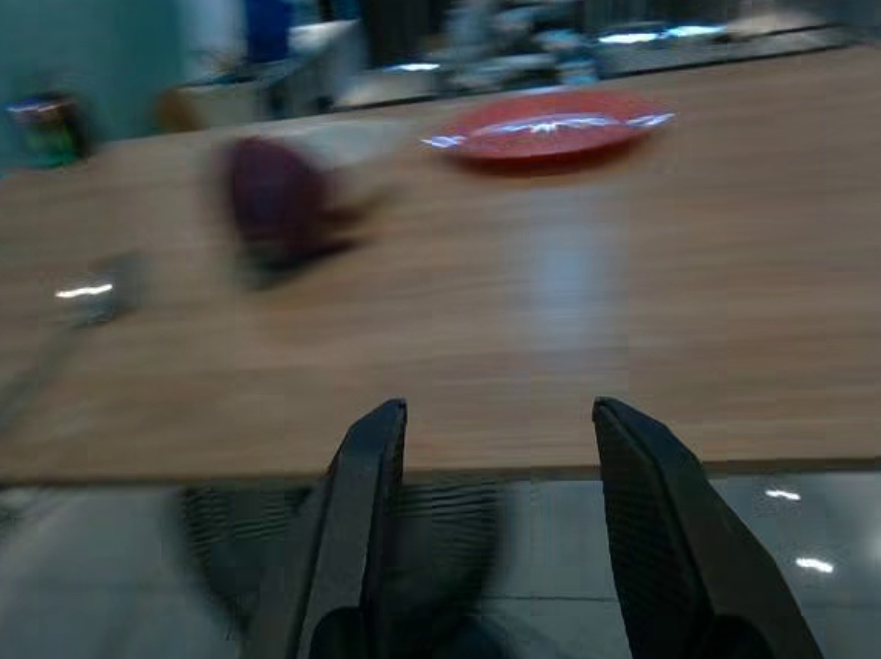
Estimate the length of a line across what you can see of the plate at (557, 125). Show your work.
Physical span: about 22.4 cm
Edges: (425, 141), (671, 113)
Span in the image = sqrt((671 - 425)^2 + (141 - 113)^2) = 248 px
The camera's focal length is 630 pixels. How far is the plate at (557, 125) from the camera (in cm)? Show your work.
Distance from the camera = focal length * physical span / span in the image = 630 * 22.4 / 248 = 56.9 cm
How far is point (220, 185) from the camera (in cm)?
39.3
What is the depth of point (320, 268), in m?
0.396
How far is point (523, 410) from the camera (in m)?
0.250
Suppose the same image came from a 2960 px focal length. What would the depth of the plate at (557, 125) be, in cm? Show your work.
Distance from the camera = focal length * physical span / span in the image = 2960 * 22.4 / 248 = 267.4 cm
